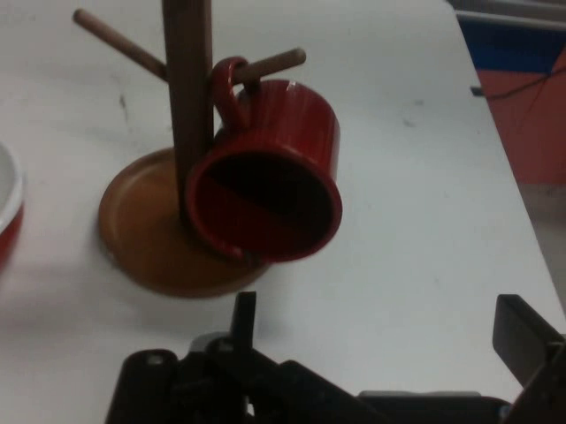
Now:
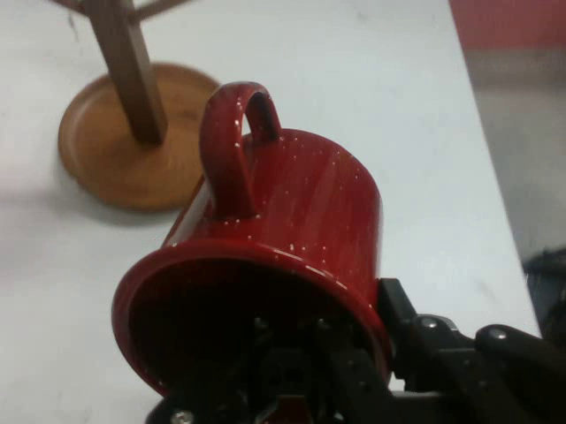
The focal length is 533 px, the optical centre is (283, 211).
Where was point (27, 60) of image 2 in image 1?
[75, 134]
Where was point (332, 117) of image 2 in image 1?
[384, 217]
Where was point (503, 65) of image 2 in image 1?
hidden
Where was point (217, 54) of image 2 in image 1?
hidden
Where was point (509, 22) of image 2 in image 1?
[523, 158]
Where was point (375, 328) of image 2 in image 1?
moved
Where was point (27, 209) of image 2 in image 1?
[53, 282]
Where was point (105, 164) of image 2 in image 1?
[145, 241]
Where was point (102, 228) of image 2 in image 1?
[132, 309]
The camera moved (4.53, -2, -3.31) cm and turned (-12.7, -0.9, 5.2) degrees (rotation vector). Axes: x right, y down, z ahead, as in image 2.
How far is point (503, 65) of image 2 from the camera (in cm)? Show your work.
In image 1: hidden, so can't triangulate
Depth ≈ 136.6 cm
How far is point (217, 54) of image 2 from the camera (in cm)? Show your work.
In image 1: hidden, so can't triangulate
Depth ≈ 52.2 cm
